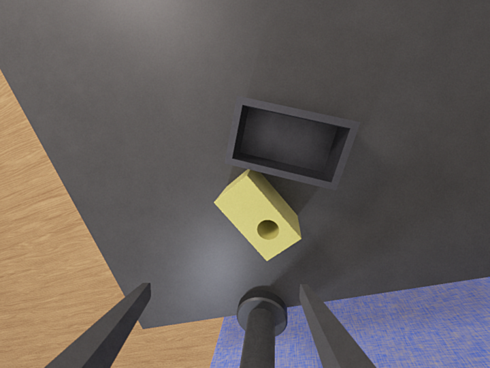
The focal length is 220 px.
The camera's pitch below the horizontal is 72 degrees.
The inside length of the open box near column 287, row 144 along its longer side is 12 cm.
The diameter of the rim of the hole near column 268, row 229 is 3 cm.
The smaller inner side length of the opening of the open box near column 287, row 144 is 6 cm.
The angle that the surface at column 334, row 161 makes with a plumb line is 0 degrees.
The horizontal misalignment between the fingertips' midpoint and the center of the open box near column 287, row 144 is 8 cm.
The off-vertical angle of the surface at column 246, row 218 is 90 degrees.
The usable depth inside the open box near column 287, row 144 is 5 cm.
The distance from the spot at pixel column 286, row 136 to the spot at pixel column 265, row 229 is 13 cm.
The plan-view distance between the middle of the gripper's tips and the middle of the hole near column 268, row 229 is 4 cm.
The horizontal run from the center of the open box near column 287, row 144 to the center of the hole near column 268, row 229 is 11 cm.
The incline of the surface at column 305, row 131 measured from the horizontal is 0 degrees.
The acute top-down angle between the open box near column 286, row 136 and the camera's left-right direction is 12 degrees.
